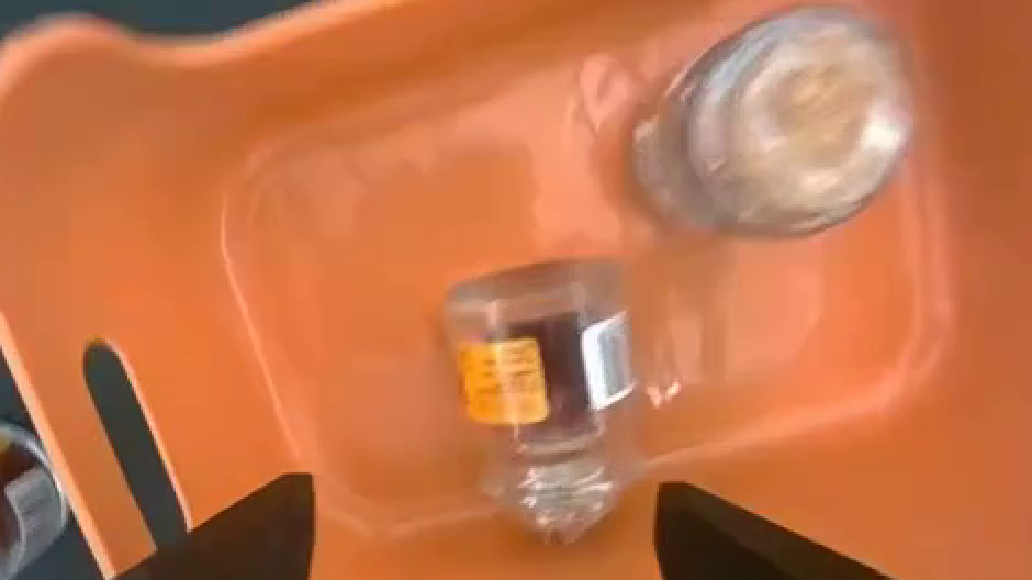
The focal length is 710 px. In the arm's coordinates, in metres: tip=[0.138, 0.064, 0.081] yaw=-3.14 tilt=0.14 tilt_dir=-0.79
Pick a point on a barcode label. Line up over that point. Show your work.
Barcode label: at (604, 335)
Where the gripper would land: (495, 403)
Gap right in the picture: about 0.024 m
Gap up in the picture: about 0.015 m
Picture right, in the arm's axes = (cos(yaw), sin(yaw)) = (cos(-3.14), sin(-3.14)) = (-1.000, -0.002)
Picture up, in the arm's axes = (-sin(yaw), cos(yaw)) = (0.002, -1.000)
Move = gap right * picture right + gap up * picture up = 0.024 * (-1.000, -0.002) + 0.015 * (0.002, -1.000) = (-0.024, -0.015) m
Goal = tip + move = (0.138, 0.064) + (-0.024, -0.015) = (0.114, 0.049) m
Distance to move = sqrt((-0.024)^2 + (-0.015)^2) = 0.028 m
Lined up already (within 0.02 m)? 0.028 >= 0.02, so no
